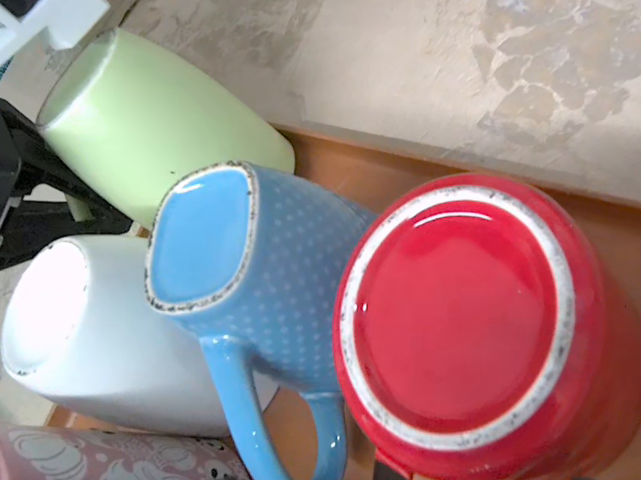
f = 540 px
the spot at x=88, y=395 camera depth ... 0.23 m
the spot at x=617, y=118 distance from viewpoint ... 0.22 m
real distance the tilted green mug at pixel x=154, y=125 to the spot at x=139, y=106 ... 0.01 m
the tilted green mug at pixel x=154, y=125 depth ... 0.26 m
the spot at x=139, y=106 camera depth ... 0.26 m
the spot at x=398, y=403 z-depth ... 0.15 m
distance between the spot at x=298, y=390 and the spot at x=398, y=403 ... 0.08 m
